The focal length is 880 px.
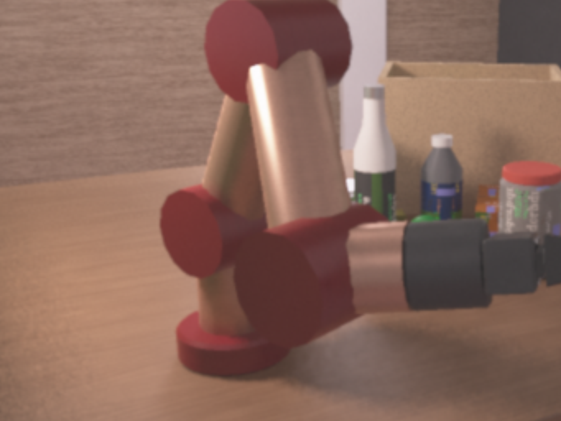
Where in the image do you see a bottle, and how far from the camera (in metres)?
[375, 157], 1.213 metres

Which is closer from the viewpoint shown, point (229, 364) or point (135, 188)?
point (229, 364)

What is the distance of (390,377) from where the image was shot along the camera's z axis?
88.2 centimetres

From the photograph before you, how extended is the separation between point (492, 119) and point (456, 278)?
0.774m

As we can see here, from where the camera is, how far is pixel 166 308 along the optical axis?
1.088 m

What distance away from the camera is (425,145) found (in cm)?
137.3

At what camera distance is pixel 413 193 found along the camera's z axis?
139.9 cm

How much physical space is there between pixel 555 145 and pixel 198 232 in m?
0.692

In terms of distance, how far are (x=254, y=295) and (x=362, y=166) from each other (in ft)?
1.911

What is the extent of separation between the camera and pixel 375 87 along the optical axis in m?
1.200

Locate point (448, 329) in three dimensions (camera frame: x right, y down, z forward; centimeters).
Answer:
(18.8, 13.6, 98.2)

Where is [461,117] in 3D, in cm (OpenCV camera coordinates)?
(27.9, -14.6, 134.9)

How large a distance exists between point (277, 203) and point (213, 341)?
0.262 metres

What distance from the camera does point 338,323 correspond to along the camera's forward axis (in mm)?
653

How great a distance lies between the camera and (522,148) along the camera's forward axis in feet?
4.412

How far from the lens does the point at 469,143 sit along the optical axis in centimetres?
135.9
